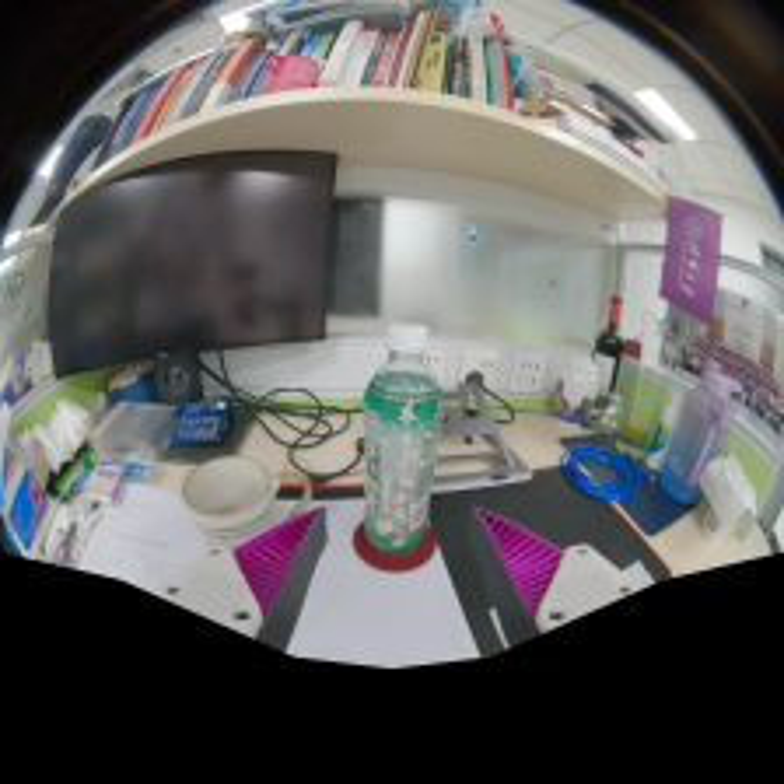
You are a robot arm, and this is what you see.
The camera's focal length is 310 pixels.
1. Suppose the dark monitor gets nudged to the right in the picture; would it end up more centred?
yes
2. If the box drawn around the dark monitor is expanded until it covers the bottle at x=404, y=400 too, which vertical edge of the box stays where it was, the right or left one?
left
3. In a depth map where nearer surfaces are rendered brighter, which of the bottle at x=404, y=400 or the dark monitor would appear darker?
the dark monitor
